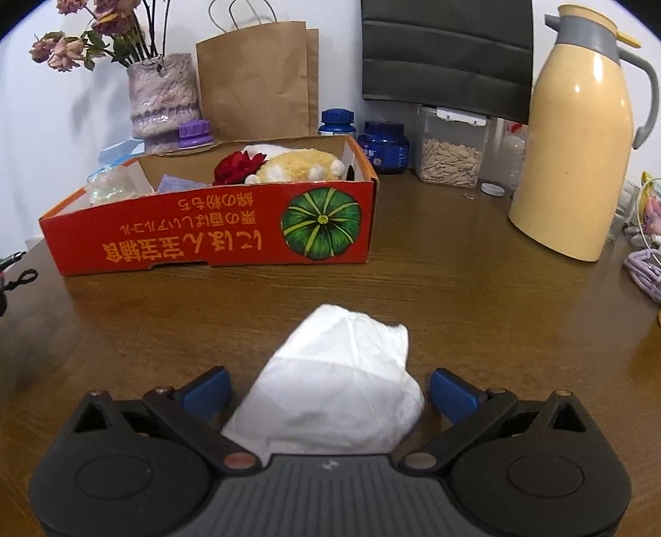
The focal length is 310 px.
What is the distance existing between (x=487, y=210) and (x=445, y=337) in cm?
26.4

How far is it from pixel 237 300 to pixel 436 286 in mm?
148

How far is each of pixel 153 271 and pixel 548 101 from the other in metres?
0.430

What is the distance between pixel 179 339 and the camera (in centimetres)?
17.8

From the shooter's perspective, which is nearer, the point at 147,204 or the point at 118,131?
the point at 147,204

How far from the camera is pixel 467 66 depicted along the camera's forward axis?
0.303 meters

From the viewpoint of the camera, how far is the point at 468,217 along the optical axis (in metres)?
0.335

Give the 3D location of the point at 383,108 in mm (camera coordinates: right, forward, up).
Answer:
(90, 457, 331)

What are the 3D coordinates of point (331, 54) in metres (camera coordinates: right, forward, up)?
(-0.001, 0.406, 0.418)

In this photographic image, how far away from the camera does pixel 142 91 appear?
1.137ft

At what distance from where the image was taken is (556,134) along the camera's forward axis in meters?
0.222

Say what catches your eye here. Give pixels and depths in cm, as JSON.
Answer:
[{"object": "red rose", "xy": [237, 167], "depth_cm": 23.6}, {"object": "yellow-white plush toy", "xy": [301, 165], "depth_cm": 22.9}]

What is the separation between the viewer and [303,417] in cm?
12.0

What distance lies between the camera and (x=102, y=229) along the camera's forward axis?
0.671ft

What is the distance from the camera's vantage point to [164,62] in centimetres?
32.9

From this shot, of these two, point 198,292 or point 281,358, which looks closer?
point 281,358

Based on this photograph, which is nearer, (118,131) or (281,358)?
(281,358)

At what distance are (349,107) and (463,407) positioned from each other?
52.4cm
